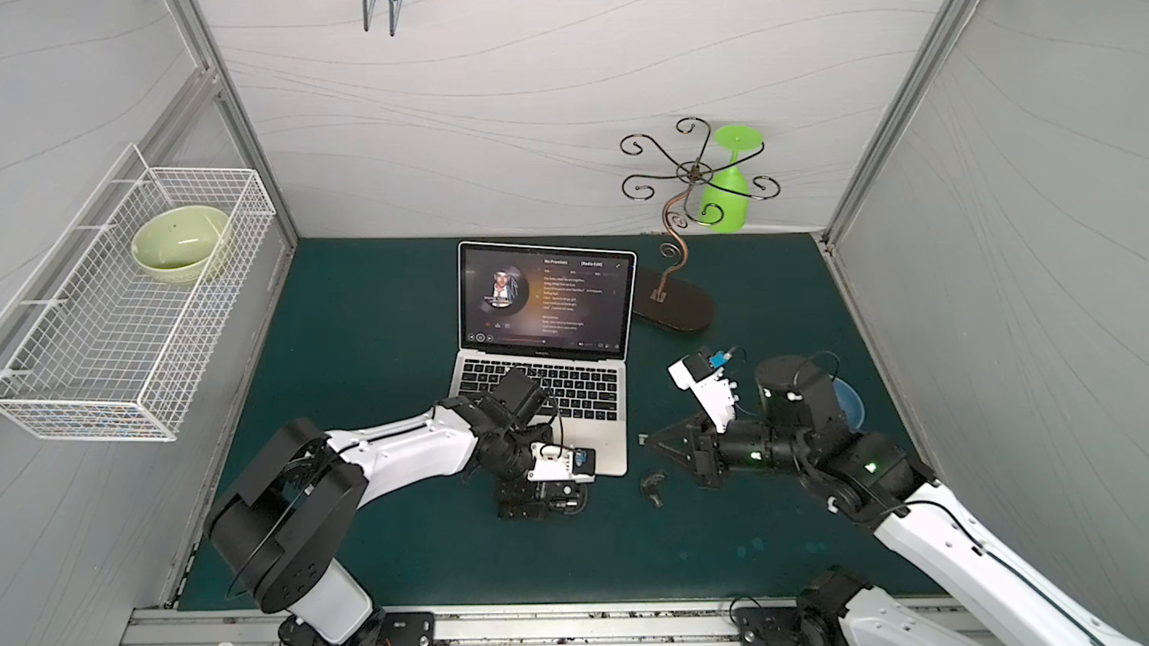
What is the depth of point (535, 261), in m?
0.976
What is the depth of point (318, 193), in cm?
116.1
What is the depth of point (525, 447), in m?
0.784
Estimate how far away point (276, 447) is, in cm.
48.2
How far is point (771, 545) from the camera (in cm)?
83.7
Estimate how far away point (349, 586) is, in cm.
59.6
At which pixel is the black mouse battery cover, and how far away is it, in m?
(650, 482), 0.895 m
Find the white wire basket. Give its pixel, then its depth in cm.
(163, 258), 72.0 cm
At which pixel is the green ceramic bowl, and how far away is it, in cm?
(175, 244), 74.9 cm
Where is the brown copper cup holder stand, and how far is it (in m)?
(688, 183), 0.884 m
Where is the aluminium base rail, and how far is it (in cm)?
(680, 644), 76.6 cm
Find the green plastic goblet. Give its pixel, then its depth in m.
(728, 192), 0.858 m
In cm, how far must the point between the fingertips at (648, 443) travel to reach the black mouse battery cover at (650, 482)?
21.5
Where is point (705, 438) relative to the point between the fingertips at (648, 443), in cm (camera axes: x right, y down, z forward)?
4.5, -3.1, -9.5
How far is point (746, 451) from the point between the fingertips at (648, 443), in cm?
13.1
